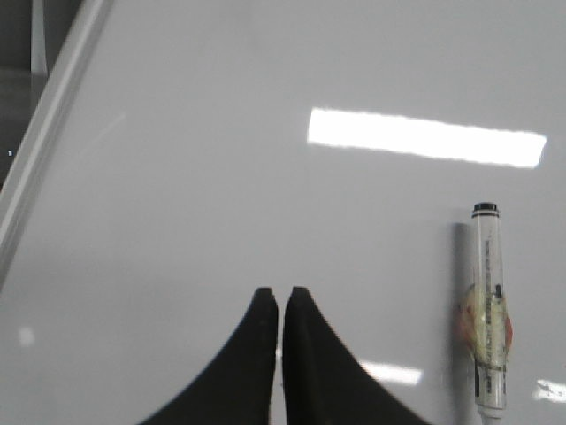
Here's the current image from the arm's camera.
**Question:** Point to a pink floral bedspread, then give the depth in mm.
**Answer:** pink floral bedspread not visible

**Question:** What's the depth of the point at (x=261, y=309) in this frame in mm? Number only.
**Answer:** 98

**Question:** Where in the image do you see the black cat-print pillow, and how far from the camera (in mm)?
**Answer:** can't see any black cat-print pillow

